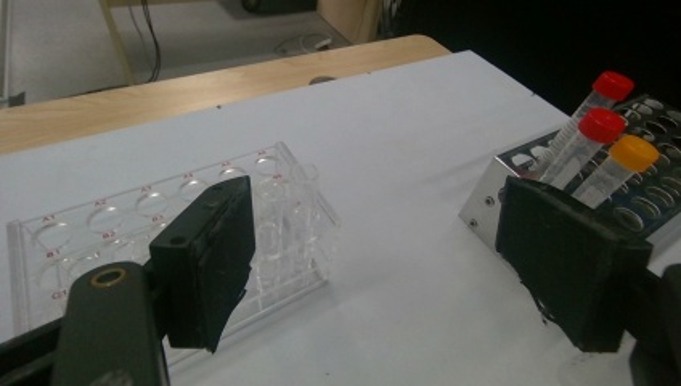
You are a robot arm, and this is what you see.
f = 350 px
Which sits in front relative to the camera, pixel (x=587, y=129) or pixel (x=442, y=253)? Pixel (x=587, y=129)
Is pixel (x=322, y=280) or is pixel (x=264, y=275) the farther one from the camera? Pixel (x=322, y=280)
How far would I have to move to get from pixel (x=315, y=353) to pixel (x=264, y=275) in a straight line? 61 millimetres
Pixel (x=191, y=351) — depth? 214 millimetres
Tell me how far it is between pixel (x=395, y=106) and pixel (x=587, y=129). 235 millimetres
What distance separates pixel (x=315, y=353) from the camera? 224 millimetres
